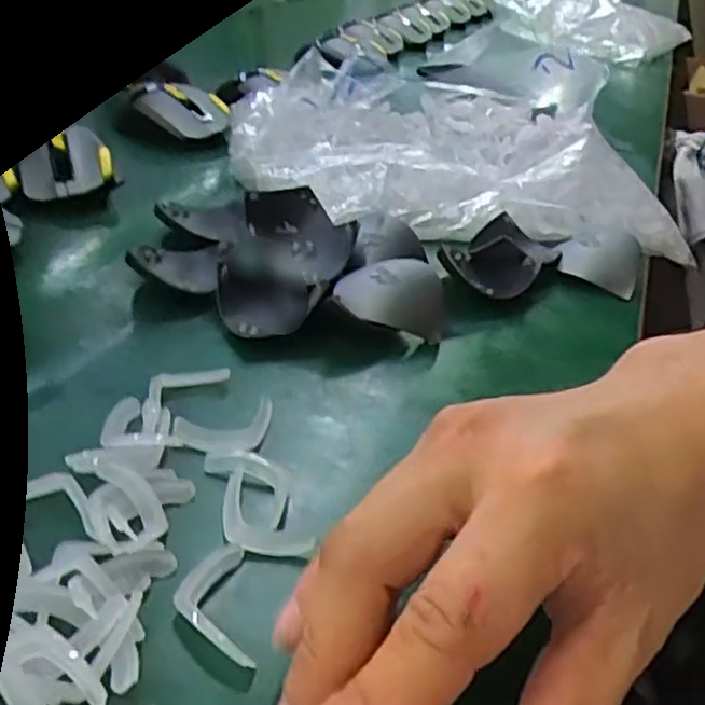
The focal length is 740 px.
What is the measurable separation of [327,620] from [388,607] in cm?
1.6

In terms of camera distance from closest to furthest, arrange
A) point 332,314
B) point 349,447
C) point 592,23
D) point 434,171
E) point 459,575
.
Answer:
1. point 459,575
2. point 349,447
3. point 332,314
4. point 434,171
5. point 592,23

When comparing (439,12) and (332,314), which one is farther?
(439,12)

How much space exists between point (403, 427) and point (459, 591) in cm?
15.9

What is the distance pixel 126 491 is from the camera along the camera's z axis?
0.901 ft

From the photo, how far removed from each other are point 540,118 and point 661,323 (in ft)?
1.025

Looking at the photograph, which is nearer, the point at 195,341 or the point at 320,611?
the point at 320,611

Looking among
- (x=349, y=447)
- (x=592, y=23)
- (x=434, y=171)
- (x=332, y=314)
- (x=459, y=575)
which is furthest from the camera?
(x=592, y=23)

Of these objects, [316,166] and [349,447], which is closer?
[349,447]

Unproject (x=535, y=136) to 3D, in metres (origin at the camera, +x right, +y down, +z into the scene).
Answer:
(0.156, -0.184, 0.632)

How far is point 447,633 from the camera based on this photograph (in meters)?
0.173

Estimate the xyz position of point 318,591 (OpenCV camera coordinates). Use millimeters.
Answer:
(-9, 62, 194)

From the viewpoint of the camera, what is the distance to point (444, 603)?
17.7 centimetres

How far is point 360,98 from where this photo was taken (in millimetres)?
568

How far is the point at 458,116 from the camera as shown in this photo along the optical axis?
2.271 ft

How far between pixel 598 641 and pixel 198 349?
238 mm

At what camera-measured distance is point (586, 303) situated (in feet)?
1.501

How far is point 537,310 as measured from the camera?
444 mm

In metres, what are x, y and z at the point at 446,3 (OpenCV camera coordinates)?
(0.141, -0.521, 1.109)

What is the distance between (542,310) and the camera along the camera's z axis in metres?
0.445

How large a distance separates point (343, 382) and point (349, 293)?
0.183 ft

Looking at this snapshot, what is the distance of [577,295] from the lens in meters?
0.460

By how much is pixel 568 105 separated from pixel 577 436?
2.145ft
